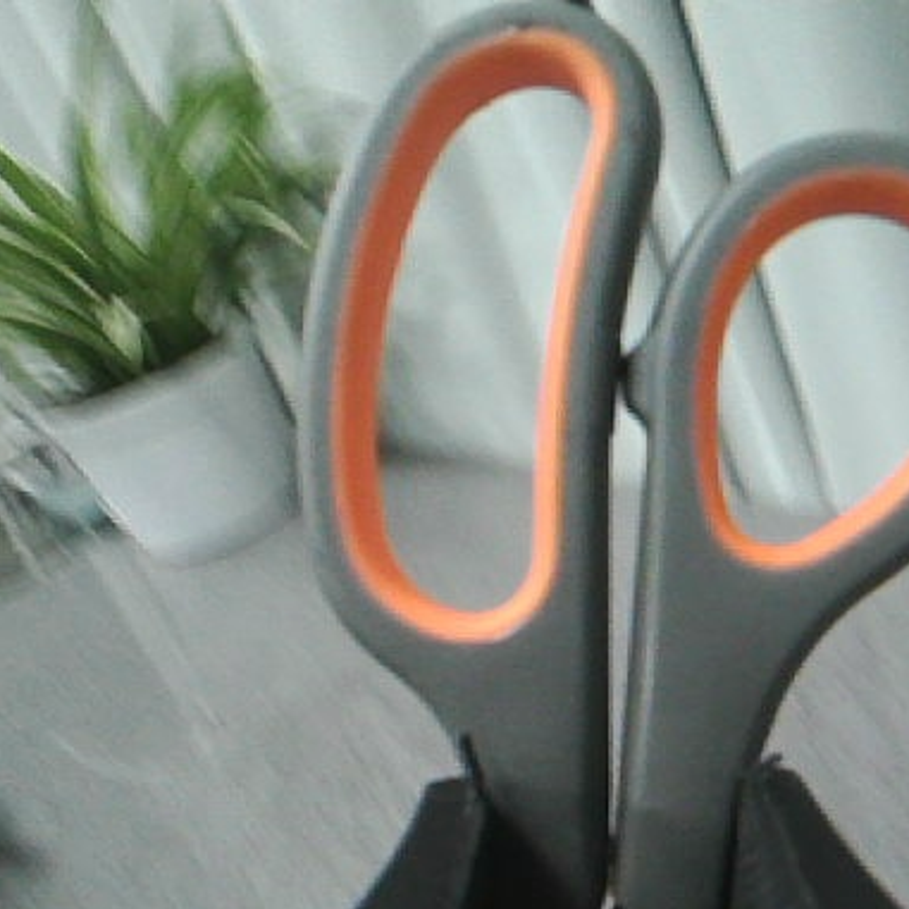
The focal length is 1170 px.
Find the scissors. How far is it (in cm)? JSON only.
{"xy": [733, 607], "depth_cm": 11.8}
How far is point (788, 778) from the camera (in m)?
0.111
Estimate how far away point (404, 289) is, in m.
0.844
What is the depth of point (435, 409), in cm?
91.6
